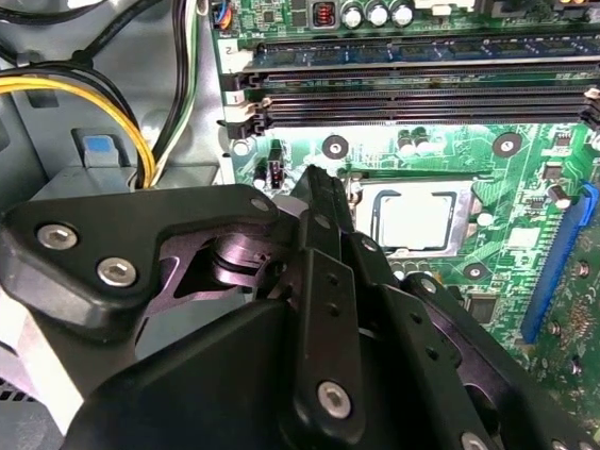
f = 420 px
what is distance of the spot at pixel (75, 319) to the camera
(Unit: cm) 6.5
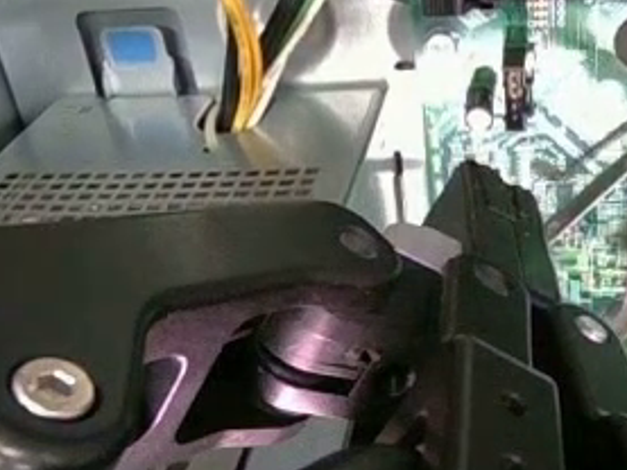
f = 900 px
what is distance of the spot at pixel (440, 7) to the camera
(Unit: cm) 17.4
